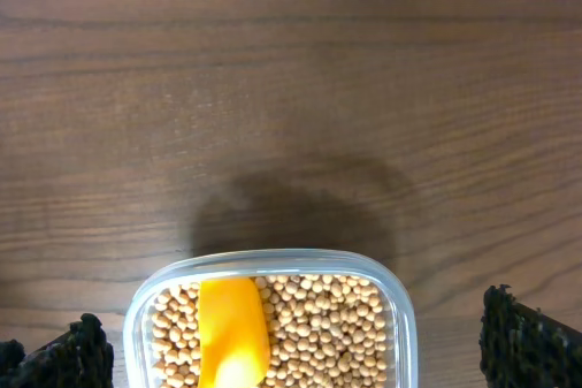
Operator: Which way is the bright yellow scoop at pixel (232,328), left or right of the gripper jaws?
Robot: left
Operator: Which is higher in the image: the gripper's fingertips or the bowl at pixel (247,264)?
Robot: the bowl at pixel (247,264)
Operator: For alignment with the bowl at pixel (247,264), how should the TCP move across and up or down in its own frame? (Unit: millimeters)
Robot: 19 mm left and 41 mm down
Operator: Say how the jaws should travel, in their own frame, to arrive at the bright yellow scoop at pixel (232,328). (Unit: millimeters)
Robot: 26 mm left, 69 mm down and 79 mm forward
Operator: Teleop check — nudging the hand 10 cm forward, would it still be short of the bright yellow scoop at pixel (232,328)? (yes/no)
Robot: no
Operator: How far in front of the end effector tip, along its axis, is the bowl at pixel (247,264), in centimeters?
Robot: ~9.7 cm
